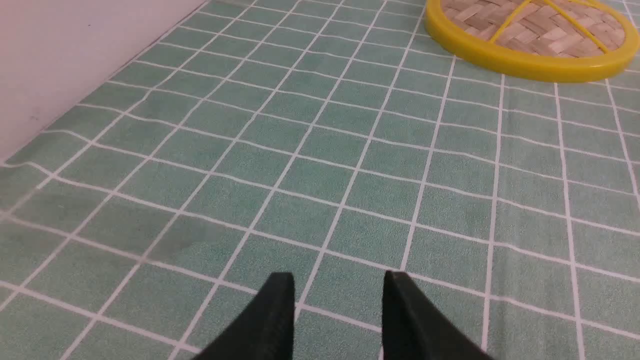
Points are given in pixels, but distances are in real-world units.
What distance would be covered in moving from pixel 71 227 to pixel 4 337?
7.7 centimetres

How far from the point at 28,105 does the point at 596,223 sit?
0.44 metres

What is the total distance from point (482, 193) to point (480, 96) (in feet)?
0.45

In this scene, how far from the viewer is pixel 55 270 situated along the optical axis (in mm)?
267

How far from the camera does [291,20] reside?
21.27 inches

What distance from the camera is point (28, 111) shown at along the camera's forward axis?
0.37m

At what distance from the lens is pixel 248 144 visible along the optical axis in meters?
0.36

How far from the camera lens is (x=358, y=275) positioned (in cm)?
27.0

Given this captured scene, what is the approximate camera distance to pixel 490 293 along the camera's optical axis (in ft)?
0.87

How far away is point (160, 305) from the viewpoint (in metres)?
0.25

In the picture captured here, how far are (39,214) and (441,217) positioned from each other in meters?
0.27

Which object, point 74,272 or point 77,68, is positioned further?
point 77,68

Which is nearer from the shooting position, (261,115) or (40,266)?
(40,266)

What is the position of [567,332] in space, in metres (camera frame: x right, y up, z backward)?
(0.132, -0.080, -0.246)

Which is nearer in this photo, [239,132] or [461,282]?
[461,282]

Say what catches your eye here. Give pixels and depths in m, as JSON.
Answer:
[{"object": "lid", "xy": [529, 60], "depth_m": 0.443}]

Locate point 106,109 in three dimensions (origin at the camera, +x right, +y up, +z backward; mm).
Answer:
(-185, 65, -388)

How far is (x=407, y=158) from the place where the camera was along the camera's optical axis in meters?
0.35
